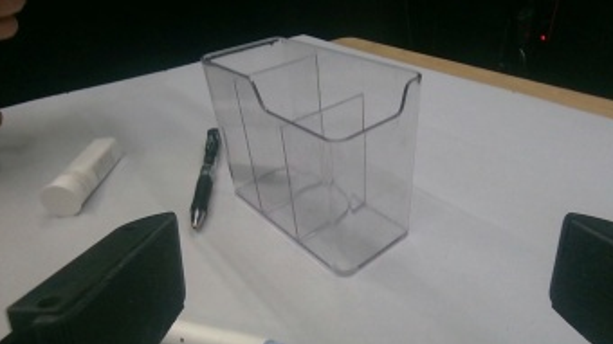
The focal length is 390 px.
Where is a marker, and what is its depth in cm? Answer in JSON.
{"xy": [222, 343], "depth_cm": 18.1}
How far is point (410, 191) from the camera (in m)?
0.228
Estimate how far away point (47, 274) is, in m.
0.239
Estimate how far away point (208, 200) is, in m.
0.287
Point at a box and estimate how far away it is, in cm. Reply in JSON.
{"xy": [321, 148], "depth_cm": 17.9}
